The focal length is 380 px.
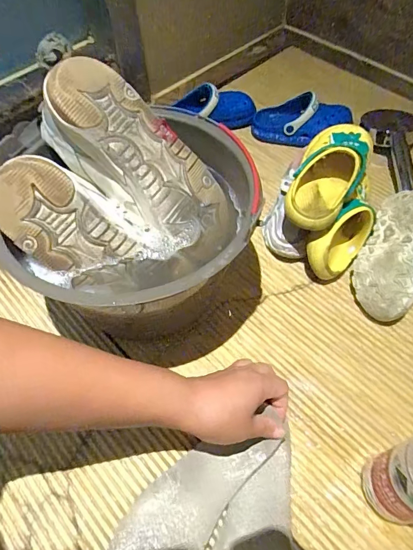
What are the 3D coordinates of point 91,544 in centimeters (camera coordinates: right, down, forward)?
(-11.4, 26.8, 38.2)

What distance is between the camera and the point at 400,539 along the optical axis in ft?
1.22

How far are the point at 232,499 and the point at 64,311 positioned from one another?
26.0 cm

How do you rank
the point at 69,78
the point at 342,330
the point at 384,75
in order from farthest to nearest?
the point at 384,75, the point at 342,330, the point at 69,78

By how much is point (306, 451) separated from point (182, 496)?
14.1 centimetres

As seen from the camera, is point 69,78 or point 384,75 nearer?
point 69,78

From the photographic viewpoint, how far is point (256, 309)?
1.683 ft

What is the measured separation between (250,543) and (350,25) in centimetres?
86.3

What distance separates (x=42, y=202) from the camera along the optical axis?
375 mm

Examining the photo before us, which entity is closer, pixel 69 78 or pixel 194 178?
pixel 69 78

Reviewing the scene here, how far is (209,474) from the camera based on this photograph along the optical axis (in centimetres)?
40.0

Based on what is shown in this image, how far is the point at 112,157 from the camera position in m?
0.39

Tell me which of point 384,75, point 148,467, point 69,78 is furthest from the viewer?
point 384,75

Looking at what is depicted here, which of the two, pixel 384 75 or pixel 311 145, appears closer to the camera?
pixel 311 145

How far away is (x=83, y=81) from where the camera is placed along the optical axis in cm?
38.4

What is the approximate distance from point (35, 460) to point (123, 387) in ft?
0.70

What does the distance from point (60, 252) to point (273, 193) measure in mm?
363

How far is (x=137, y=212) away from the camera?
444 mm

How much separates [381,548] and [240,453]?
15.6cm

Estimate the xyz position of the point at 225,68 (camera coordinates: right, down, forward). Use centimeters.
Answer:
(4.2, -46.6, 86.5)

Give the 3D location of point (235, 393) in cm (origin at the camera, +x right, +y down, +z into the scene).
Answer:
(2.7, 10.9, 35.2)

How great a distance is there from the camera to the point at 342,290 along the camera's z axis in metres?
0.52

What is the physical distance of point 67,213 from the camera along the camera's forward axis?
0.39 m
